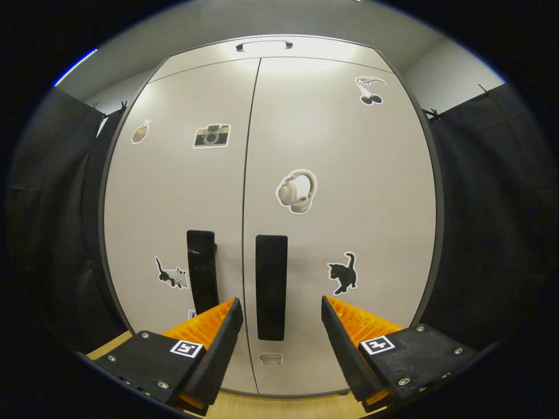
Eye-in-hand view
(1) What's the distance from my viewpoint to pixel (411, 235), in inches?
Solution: ~7.8 in
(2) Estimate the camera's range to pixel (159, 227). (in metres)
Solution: ~0.210 m
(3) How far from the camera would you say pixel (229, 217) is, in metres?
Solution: ~0.209 m
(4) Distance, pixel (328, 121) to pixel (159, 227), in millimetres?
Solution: ~272 mm
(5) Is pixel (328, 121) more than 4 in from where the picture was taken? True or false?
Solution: true
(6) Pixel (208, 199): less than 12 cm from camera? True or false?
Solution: false
